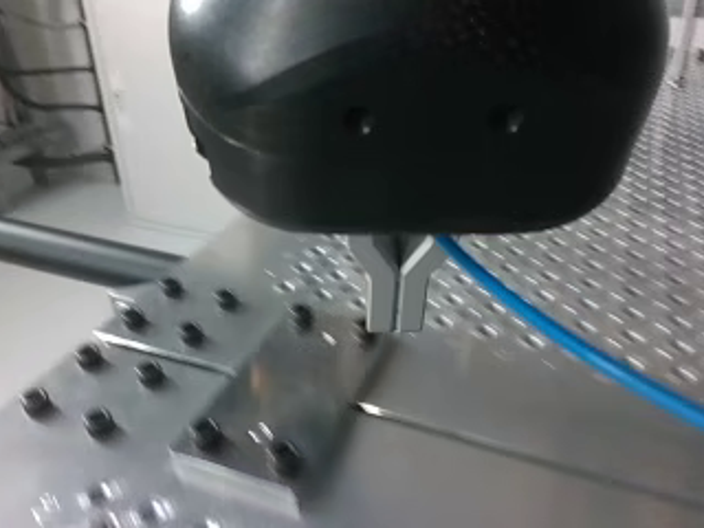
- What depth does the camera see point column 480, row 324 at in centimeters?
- 30.4 cm
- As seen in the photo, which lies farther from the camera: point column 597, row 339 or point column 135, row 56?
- point column 135, row 56
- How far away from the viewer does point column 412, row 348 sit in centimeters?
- 28.7 cm
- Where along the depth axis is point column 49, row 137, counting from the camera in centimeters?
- 204.0 cm
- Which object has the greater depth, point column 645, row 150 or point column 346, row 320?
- point column 645, row 150
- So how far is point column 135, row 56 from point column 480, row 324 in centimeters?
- 151.7 cm
